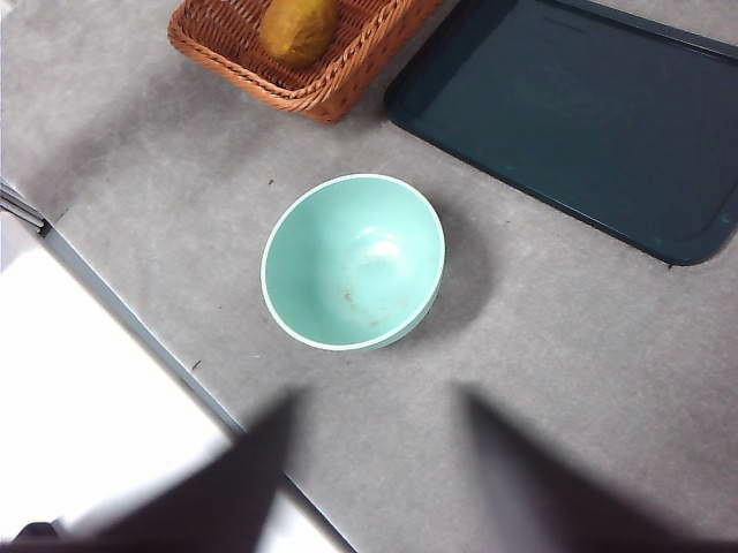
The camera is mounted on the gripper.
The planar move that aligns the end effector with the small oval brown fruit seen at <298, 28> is 65mm to the left and 106mm up.
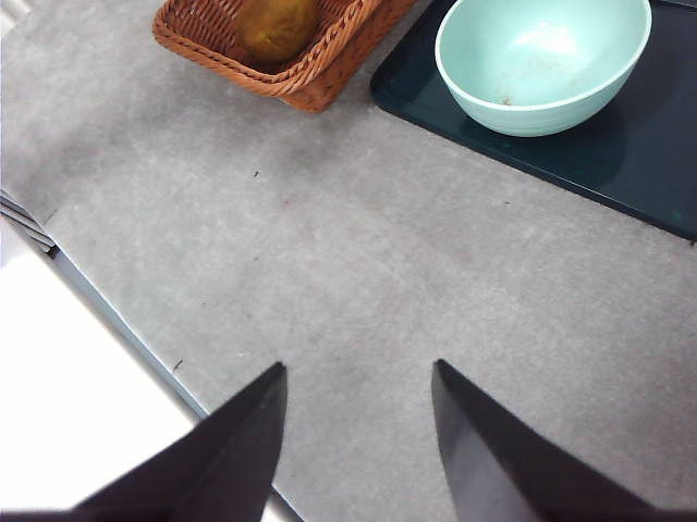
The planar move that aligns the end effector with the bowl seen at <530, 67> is 122mm to the right and 72mm up.
